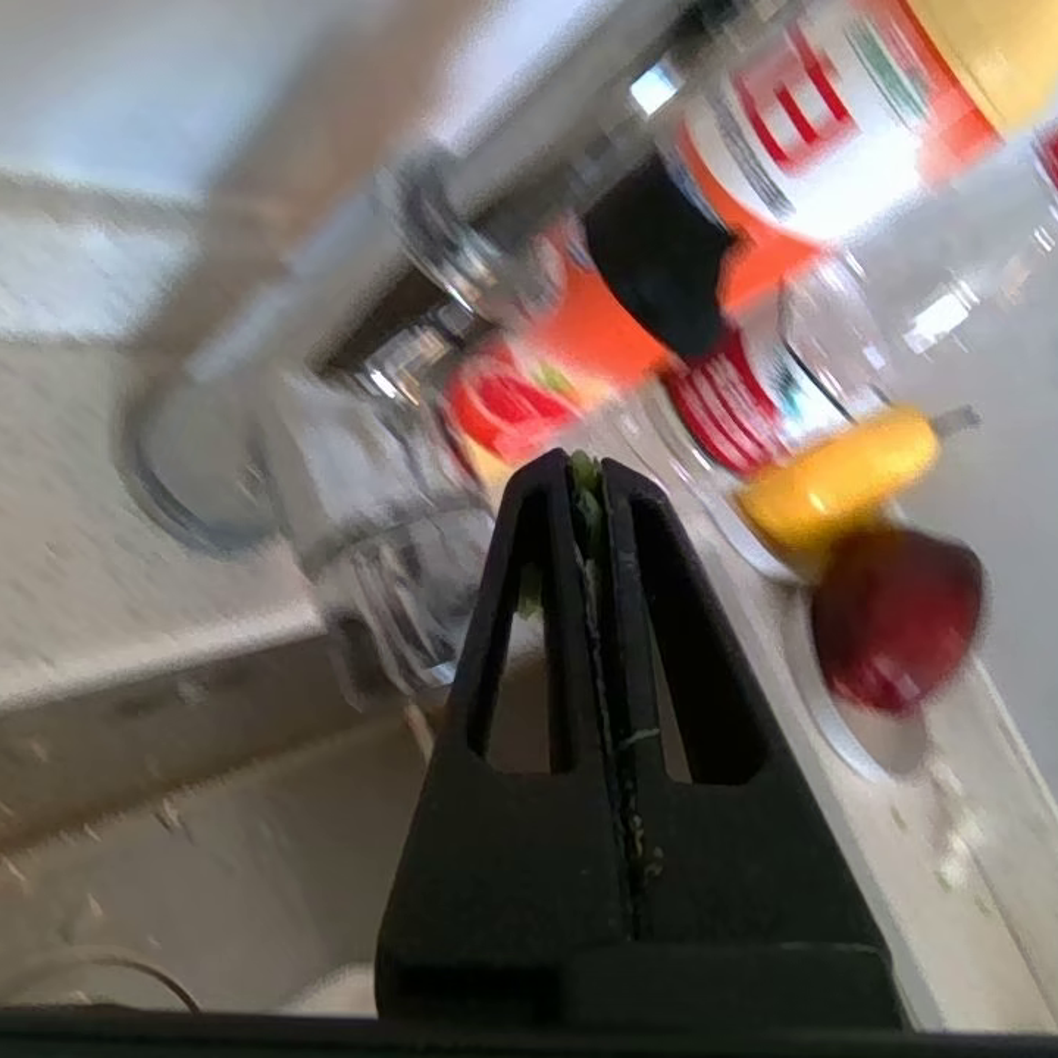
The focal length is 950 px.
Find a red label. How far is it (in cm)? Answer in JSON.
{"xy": [722, 401], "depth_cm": 33.0}
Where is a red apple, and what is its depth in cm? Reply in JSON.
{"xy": [898, 597], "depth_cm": 43.1}
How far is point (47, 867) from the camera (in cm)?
42.1
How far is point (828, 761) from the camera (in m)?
0.439
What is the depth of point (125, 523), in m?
0.269
